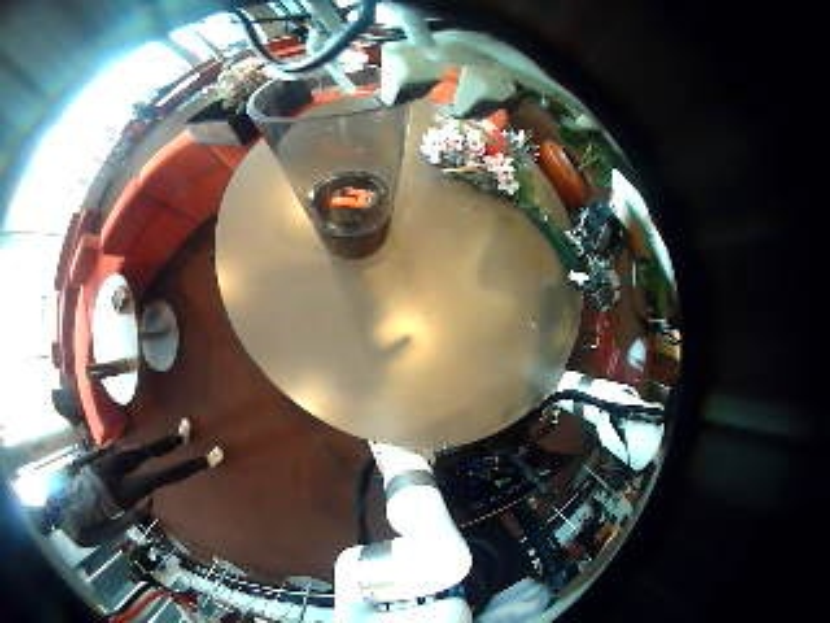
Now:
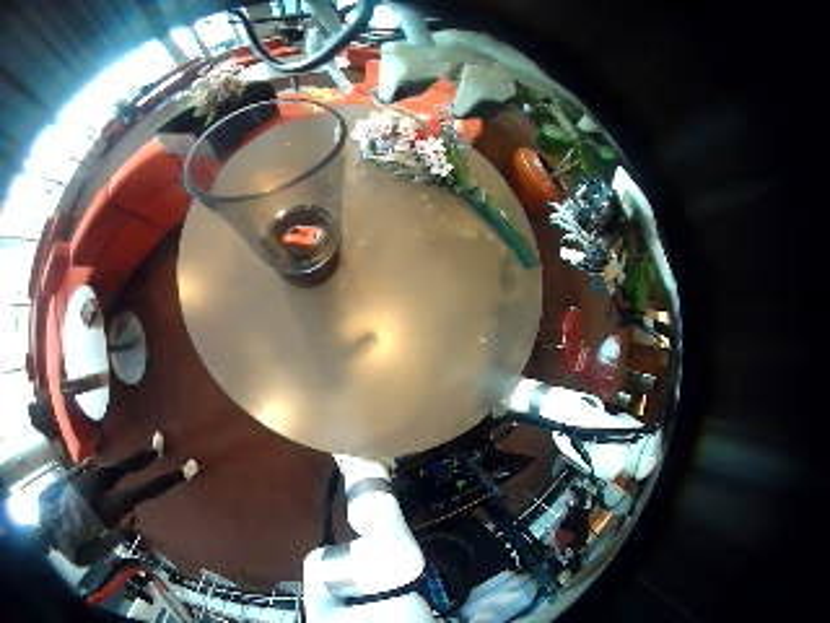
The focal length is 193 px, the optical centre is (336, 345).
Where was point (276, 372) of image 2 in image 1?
[316, 352]
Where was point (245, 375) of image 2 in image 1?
[284, 354]
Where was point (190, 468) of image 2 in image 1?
[215, 455]
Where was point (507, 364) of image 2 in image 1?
[551, 358]
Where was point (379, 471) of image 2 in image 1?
[422, 463]
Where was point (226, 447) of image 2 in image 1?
[254, 437]
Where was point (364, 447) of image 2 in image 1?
[405, 437]
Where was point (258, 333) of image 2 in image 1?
[299, 311]
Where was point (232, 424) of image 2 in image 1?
[261, 414]
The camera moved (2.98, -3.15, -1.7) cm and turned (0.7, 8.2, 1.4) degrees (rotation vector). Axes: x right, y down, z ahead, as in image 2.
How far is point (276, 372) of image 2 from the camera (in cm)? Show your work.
Match in image 1: (316, 352)
Lens distortion: small
Without the rotation = (316, 352) rotated by (-0.7, -8.2, -1.4) degrees = (288, 355)
Parallax in y = 355 − 372 = -17 px
Pixels from centre = 355 − 345 = 10 px
Depth = (focal length × move down − pixels from centre × move ahead) / parallax = (193 × (-3.15) − 10 × (-1.7)) / (-17) = (-607.95 − (-17)) / (-17) = -590.95 / (-17) = 34.8 cm
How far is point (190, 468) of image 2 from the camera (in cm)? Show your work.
Match in image 1: (215, 455)
Lens distortion: too large to triangulate
Depth ≈ 110.6 cm
